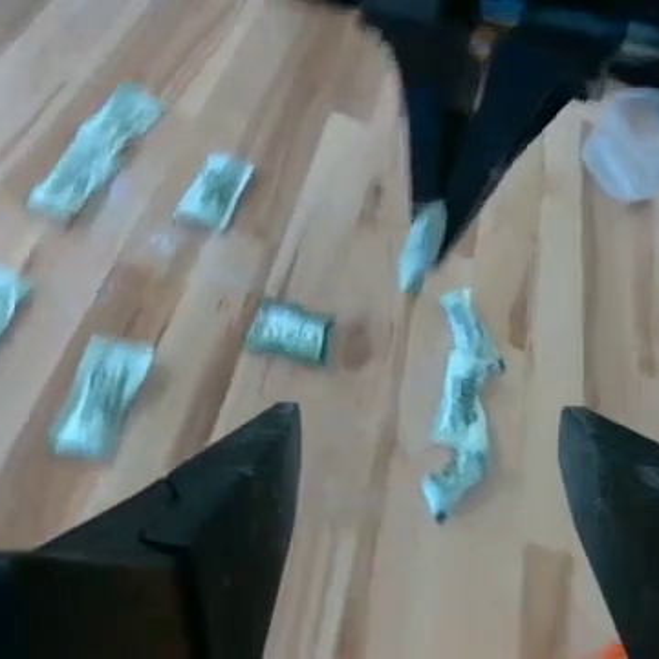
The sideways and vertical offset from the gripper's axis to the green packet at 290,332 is 0.07 metres left and 0.06 metres down.
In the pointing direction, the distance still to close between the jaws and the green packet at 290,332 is 0.23 metres.
